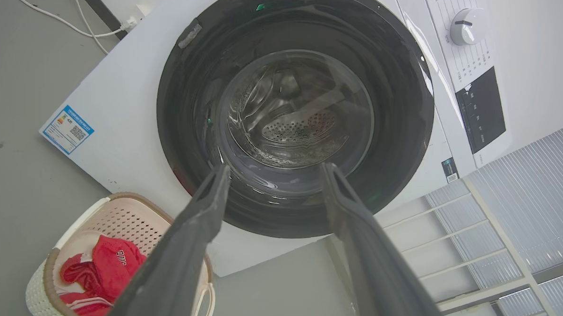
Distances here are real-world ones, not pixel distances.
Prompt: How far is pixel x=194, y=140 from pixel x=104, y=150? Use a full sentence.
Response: Measured point to point, pixel x=194, y=140 and pixel x=104, y=150 are 0.226 meters apart.

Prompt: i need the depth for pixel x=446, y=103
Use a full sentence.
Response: The distance between the lens and pixel x=446, y=103 is 0.439 meters.

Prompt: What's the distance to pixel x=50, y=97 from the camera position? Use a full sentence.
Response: From where the picture was taken, pixel x=50, y=97 is about 0.575 meters away.

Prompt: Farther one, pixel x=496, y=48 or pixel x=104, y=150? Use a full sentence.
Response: Of the two, pixel x=496, y=48 and pixel x=104, y=150, the farther is pixel x=104, y=150.

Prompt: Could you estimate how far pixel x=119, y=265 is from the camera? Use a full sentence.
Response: Pixel x=119, y=265 is at a depth of 0.461 meters.

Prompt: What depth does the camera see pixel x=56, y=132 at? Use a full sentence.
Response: Pixel x=56, y=132 appears at a camera distance of 0.483 meters.

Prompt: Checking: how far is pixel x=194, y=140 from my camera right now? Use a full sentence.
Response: The z-distance from the camera to pixel x=194, y=140 is 0.454 meters.

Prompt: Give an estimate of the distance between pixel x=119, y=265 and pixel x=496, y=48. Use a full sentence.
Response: From pixel x=119, y=265 to pixel x=496, y=48 it is 0.833 meters.

